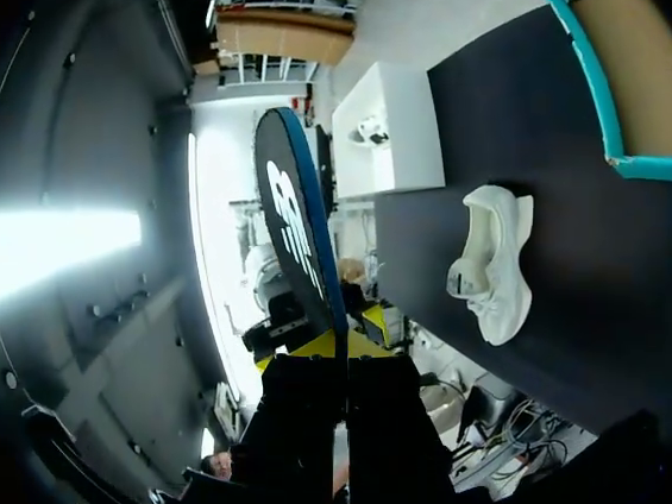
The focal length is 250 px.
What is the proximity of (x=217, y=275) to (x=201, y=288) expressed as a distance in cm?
42.8

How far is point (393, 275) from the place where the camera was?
0.84 meters

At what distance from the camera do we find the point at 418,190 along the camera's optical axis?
63.7 centimetres

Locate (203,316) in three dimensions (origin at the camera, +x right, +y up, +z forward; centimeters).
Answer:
(-270.7, -134.8, 455.5)

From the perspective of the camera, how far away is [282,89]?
419.0 centimetres

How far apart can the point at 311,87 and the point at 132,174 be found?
12.430ft

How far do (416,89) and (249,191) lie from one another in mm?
4378

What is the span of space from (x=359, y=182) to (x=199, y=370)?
5.69 metres

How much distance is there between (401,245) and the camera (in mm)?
768

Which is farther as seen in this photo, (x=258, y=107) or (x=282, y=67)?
(x=258, y=107)

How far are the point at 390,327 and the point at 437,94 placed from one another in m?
2.00

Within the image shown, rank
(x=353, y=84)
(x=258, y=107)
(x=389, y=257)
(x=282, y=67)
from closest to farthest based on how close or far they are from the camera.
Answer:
(x=389, y=257) → (x=353, y=84) → (x=282, y=67) → (x=258, y=107)

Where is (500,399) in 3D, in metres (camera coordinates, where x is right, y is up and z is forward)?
(0.742, -0.694, 0.825)

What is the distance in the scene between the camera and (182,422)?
3186mm

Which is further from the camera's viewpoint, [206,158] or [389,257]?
[206,158]

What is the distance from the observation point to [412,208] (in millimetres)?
679

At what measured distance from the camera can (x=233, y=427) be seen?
4521 mm

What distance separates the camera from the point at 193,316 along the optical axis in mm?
4448

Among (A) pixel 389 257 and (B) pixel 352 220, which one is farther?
(B) pixel 352 220

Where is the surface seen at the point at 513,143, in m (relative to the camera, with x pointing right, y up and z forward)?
(0.305, 0.185, 0.325)

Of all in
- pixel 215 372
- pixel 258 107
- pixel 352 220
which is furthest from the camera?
pixel 215 372

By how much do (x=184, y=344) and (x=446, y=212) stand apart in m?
5.59

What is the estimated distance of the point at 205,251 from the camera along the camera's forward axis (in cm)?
442.2
